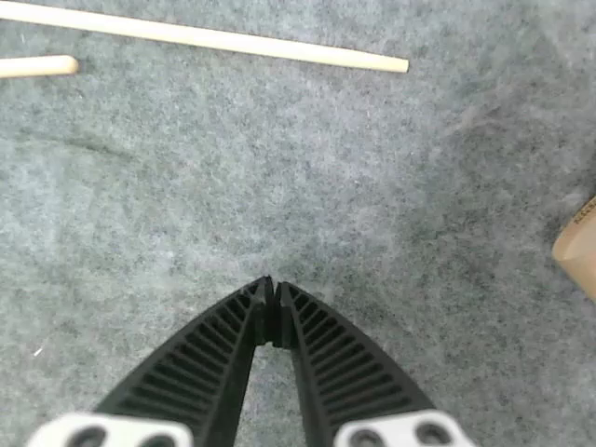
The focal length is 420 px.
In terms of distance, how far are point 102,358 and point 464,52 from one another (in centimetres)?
15.9

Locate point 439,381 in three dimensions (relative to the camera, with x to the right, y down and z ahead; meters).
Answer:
(0.043, 0.051, 0.137)

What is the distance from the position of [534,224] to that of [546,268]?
0.015 m

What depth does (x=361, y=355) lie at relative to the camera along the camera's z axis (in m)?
0.094

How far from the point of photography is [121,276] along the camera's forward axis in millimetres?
137

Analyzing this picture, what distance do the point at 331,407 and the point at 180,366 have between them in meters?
0.034

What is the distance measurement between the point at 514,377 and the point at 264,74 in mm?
131

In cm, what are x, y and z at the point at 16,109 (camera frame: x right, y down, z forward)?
(-9.9, -3.9, 14.2)

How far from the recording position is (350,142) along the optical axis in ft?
0.475

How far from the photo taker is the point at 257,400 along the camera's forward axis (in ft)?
0.441

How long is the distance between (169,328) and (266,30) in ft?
0.351

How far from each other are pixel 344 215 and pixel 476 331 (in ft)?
0.190

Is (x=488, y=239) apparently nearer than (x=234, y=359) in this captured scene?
No

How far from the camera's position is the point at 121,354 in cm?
13.4

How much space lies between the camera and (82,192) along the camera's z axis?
140 mm

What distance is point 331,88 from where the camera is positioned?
14.7cm

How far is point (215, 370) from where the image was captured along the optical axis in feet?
0.298

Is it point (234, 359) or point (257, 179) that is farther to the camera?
point (257, 179)

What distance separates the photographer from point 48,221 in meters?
0.138

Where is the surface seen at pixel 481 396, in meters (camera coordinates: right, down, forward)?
(0.056, 0.056, 0.137)
